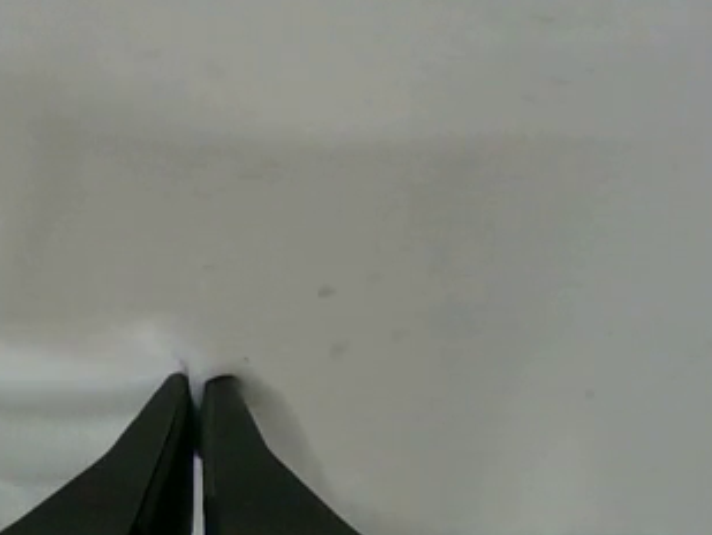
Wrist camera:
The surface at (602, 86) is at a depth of 366 millimetres.
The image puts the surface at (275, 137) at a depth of 442 millimetres.
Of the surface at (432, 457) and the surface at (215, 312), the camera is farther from the surface at (215, 312).
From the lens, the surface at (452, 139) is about 393 millimetres away.
